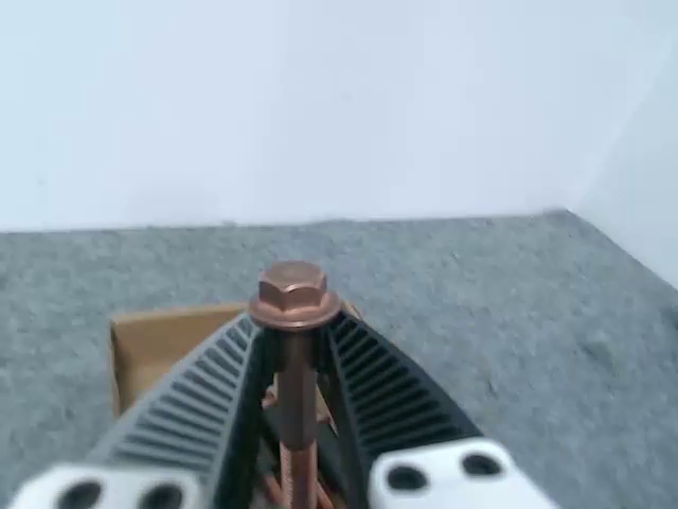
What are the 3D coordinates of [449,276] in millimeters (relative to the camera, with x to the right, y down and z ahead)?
(112, 19, 479)

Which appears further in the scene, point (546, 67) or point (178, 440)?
point (546, 67)

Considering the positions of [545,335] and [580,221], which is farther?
[580,221]

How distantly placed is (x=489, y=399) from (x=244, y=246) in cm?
23.9

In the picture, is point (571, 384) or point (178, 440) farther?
point (571, 384)

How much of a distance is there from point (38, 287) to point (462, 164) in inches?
16.80

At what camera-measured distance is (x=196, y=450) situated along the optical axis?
8.0 cm

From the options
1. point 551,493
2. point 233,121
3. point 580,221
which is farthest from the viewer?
point 580,221

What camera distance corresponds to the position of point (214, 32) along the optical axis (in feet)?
1.12

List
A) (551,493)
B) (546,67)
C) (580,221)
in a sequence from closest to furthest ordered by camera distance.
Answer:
(551,493), (546,67), (580,221)

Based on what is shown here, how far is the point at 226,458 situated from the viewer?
0.259 feet

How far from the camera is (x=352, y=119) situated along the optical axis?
0.44m

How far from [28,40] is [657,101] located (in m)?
0.66

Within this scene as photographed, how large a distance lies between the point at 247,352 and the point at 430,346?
30.0cm

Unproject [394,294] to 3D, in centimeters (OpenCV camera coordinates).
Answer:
(5.1, 3.3, 42.9)

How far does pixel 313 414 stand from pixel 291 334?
0.091 feet

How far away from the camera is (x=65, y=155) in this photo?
347mm

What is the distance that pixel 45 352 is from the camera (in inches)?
11.21

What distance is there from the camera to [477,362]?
0.38 m

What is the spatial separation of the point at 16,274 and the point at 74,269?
3.5 centimetres

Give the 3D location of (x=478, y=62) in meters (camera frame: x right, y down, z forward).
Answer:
(0.135, -0.189, 0.462)

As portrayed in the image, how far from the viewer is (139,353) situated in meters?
0.28

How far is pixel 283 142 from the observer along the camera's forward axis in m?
0.42
